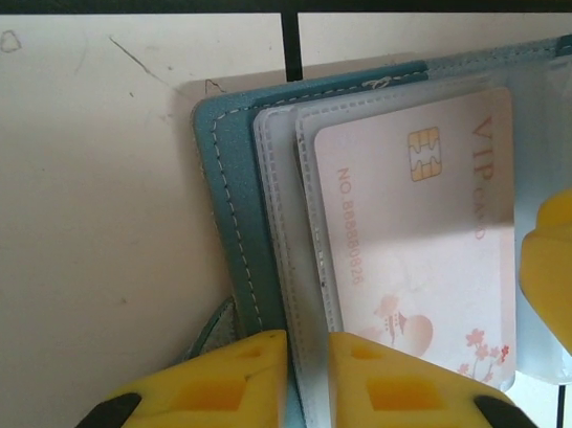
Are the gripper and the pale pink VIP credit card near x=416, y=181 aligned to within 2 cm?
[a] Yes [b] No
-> [b] No
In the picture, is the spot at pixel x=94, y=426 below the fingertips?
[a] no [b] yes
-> [b] yes
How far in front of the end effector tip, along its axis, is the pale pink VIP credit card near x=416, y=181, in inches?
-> 0.7 in.
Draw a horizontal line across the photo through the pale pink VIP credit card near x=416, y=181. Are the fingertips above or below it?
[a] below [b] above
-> [a] below
